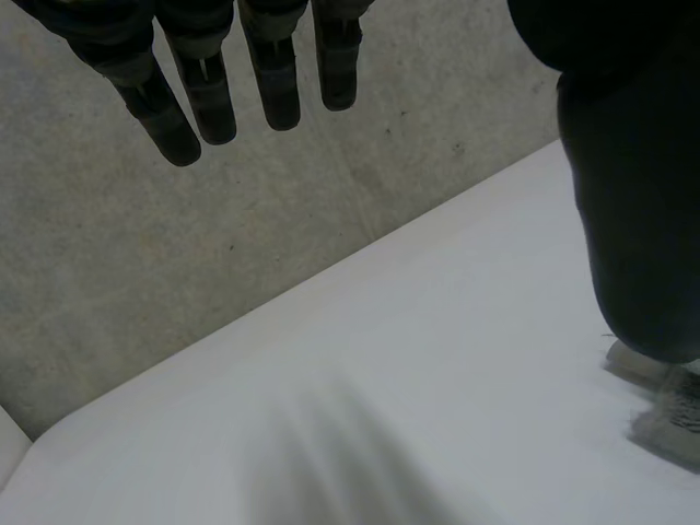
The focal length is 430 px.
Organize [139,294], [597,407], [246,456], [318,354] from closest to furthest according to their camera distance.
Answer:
[597,407] < [246,456] < [318,354] < [139,294]

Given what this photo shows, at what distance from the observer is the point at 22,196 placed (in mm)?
539

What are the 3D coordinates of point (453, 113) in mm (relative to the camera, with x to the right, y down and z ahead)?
(177, -265, 740)

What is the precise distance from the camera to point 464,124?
0.751 meters

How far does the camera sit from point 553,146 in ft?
2.599

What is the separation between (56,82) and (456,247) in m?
0.540

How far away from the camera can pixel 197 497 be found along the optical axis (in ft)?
1.012

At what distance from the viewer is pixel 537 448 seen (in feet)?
0.735

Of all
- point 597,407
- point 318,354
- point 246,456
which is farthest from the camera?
point 318,354

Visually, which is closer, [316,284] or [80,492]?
[80,492]

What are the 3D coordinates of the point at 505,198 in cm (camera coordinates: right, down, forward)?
(22.4, -9.8, 62.0)

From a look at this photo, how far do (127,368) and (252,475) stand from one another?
39.8cm

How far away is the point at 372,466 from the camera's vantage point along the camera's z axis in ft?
0.860

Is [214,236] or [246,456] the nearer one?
[246,456]

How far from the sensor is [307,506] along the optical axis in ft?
0.837

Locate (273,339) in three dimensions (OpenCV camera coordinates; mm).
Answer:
(-91, 87, 510)

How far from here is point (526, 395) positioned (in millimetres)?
260

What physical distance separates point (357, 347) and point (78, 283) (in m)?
0.415

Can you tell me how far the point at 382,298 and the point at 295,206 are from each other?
10.05 inches

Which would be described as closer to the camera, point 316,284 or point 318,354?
point 318,354

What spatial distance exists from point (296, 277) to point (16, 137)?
0.404 metres

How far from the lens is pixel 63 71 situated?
53.4cm

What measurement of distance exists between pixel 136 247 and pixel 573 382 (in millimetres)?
558
